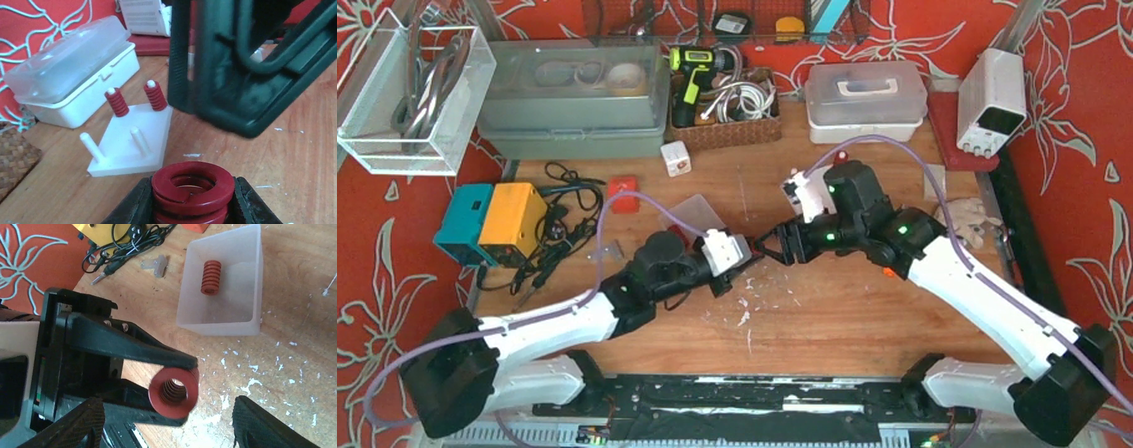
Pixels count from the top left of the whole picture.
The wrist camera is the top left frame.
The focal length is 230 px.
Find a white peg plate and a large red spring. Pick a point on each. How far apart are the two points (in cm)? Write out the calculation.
White peg plate: at (132, 149), depth ≈ 37.5 cm
Large red spring: at (192, 196), depth ≈ 7.1 cm
Difference across the image ≈ 10.6 cm
Depth difference = 37.5 − 7.1 = 30.4 cm
Total distance = √(difference across the image² + depth difference²) = √(10.6² + 30.4²) = 32.2 cm
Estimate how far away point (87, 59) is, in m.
0.481
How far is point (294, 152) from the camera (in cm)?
31.8
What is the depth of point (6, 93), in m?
0.516
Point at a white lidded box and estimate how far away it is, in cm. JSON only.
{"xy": [70, 69], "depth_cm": 44.9}
